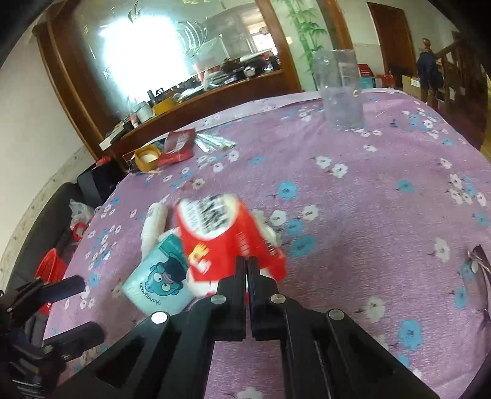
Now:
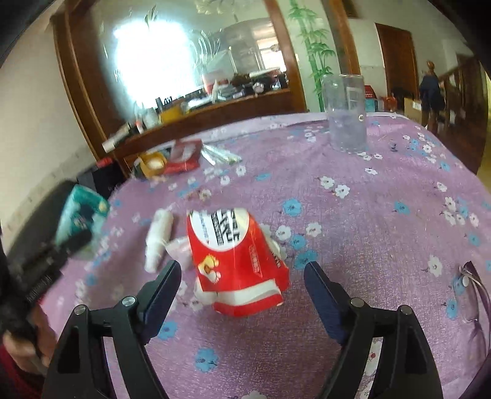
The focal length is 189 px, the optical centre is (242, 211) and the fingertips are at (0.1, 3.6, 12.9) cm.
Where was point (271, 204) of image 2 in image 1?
[265, 189]
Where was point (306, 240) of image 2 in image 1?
[302, 225]
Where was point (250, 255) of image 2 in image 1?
[239, 242]
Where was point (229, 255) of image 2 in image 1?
[216, 243]
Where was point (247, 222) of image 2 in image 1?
[236, 208]
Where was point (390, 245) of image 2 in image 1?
[393, 226]
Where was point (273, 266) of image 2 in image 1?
[266, 254]
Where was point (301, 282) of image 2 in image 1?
[298, 271]
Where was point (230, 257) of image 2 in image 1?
[218, 244]
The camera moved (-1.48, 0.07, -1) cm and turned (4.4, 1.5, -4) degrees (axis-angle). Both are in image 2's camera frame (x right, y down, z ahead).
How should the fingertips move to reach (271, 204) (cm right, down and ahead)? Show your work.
In image 1: (265, 189)
Lens distortion: small
Corrected for the turn = (265, 189) rotated by (-4.4, -1.5, 4) degrees = (261, 205)
Disparity in x = 261 − 271 = -10 px
Pixels from centre = 261 − 242 = 19 px
Depth = (focal length × move right − pixels from centre × move ahead) ÷ disparity = (189 × (-1.48) − 19 × (-1)) ÷ (-10) = (-279.72 − (-19)) ÷ (-10) = -260.72 ÷ (-10) = 26.1 cm
Right of the camera = (x − centre x) × depth ÷ focal length = (271 − 242) × 26.1 ÷ 189 = 4.0 cm
Down from the camera = (y − centre y) × depth ÷ focal length = (204 − 211) × 26.1 ÷ 189 = -1.0 cm
Offset = (right, down, depth) − fingertips = (4.0, -1.0, 26.1) − (0.1, 3.6, 12.9) = (3.9, -4.6, 13.2) cm
Between the fingers? no
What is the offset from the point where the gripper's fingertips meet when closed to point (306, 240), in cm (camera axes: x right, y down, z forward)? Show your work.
In image 1: (302, 225)
Lens distortion: too large to triangulate
Depth ≈ 19.3 cm
Right of the camera ≈ 6.9 cm
Down from the camera ≈ 3.1 cm
Offset = (right, down, depth) − fingertips = (6.9, 3.1, 19.3) − (0.1, 3.6, 12.9) = (6.8, -0.5, 6.4) cm
Between the fingers? no
